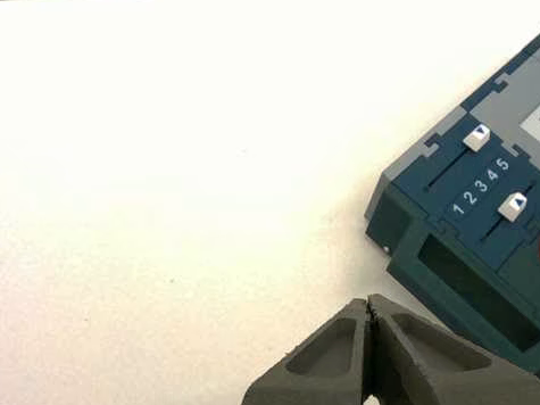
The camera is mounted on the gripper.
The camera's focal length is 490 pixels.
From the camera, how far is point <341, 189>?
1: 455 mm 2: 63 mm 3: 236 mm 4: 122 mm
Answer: 1
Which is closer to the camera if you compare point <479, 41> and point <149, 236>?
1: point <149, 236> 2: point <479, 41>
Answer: 1
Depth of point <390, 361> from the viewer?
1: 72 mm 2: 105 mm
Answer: 2
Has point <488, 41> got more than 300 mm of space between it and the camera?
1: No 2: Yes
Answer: 2
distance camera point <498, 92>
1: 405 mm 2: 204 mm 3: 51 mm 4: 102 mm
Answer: 1
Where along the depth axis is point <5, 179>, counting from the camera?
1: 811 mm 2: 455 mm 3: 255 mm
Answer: 2
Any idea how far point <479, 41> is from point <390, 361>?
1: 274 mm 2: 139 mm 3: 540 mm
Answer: 3
